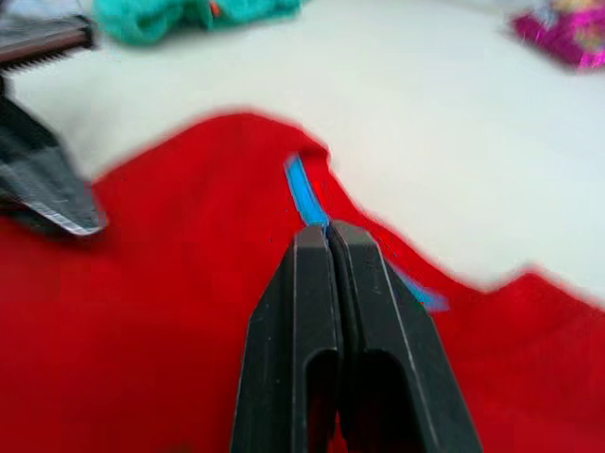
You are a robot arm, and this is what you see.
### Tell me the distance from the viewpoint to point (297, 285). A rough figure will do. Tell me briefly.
The depth at point (297, 285) is 6cm.

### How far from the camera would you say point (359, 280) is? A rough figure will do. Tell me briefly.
From the viewpoint of this photo, point (359, 280) is 7cm away.

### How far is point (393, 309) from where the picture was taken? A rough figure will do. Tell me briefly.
Looking through the camera, point (393, 309) is about 6cm away.

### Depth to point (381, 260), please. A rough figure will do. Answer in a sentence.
From where the picture was taken, point (381, 260) is about 7cm away.

